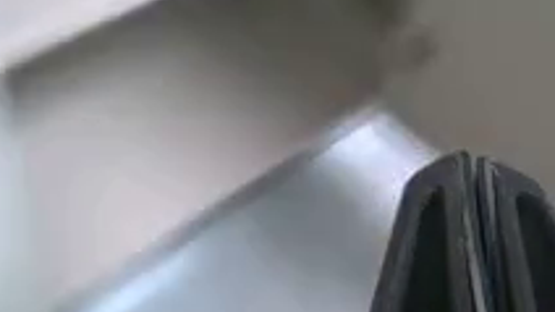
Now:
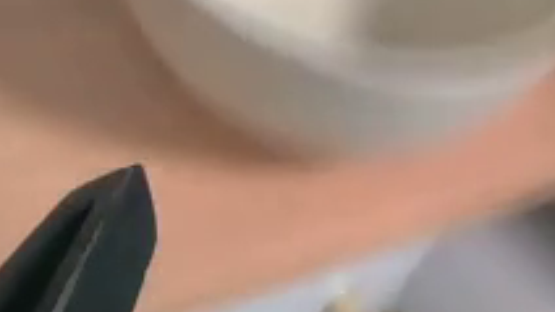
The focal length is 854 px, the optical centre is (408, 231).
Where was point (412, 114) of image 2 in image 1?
out of view
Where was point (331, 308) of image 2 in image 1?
out of view
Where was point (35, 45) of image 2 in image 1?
out of view
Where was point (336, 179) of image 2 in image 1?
out of view
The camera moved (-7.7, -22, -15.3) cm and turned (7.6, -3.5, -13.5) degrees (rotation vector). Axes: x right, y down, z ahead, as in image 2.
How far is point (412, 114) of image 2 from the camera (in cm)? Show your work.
Match in image 1: out of view, so can't triangulate
Estimated depth ≈ 21.8 cm
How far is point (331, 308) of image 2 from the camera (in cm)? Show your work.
Match in image 1: out of view, so can't triangulate
Estimated depth ≈ 34.6 cm
